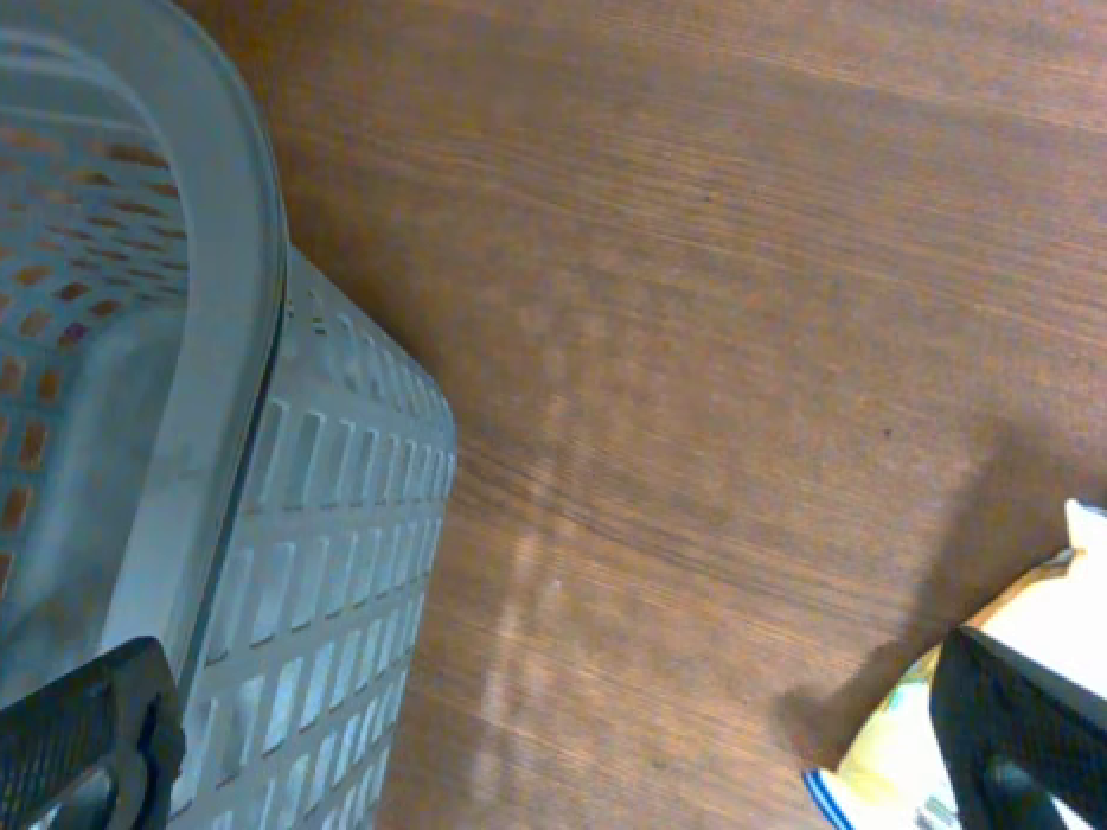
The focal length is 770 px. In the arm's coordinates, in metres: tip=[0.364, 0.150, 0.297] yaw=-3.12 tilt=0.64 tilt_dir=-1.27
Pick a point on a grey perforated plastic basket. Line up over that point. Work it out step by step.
Grey perforated plastic basket: at (79, 345)
Where the gripper would land: (678, 564)
Offset right in the picture ≈ -0.334 m
Offset up in the picture ≈ 0.116 m
Picture right, in the arm's axes = (cos(yaw), sin(yaw)) = (cos(-3.12), sin(-3.12)) = (-1.000, -0.022)
Picture up, in the arm's axes = (-sin(yaw), cos(yaw)) = (0.022, -1.000)
Move = offset right × picture right + offset up × picture up = -0.334 × (-1.000, -0.022) + 0.116 × (0.022, -1.000) = (0.337, -0.109) m
Goal = tip + move = (0.364, 0.150) + (0.337, -0.109) = (0.701, 0.041) m
Distance to move = √(0.337² + (-0.109)²) = 0.354 m
Lined up already (within 0.02 m)? 0.354 ≥ 0.02, so no
